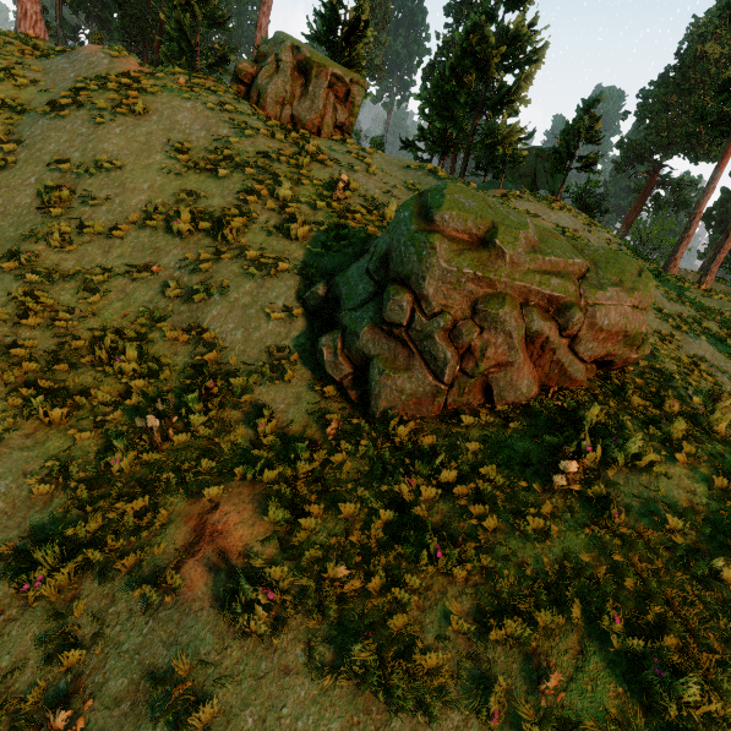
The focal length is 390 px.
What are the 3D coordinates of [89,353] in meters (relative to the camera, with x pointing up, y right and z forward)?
(0.24, -5.16, 7.26)

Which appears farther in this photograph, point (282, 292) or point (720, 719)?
point (282, 292)

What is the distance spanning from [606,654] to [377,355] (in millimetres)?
4790

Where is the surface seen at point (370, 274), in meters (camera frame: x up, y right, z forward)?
(1.70, 0.09, 7.26)

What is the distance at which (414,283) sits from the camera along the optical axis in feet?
20.2

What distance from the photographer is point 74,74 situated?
457 inches

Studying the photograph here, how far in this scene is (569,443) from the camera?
6.43 metres

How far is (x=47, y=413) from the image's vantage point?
6.44 metres

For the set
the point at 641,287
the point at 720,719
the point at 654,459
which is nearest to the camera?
the point at 720,719

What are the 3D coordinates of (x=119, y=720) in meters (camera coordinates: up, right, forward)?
(-3.85, -2.68, 4.32)

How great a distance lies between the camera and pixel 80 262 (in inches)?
326

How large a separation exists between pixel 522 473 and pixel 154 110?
1288cm

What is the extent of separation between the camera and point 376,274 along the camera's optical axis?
23.2 ft

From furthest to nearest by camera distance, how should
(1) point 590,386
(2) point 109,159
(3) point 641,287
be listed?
(2) point 109,159 > (1) point 590,386 > (3) point 641,287

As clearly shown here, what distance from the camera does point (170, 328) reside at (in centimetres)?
773

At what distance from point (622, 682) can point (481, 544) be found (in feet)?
6.33

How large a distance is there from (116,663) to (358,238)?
27.2 feet

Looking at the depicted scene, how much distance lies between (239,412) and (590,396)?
6.35m

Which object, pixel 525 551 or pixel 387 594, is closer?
pixel 387 594

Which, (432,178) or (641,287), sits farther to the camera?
(432,178)

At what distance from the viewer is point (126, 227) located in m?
8.84

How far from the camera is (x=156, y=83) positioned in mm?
11355

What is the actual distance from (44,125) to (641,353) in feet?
50.1
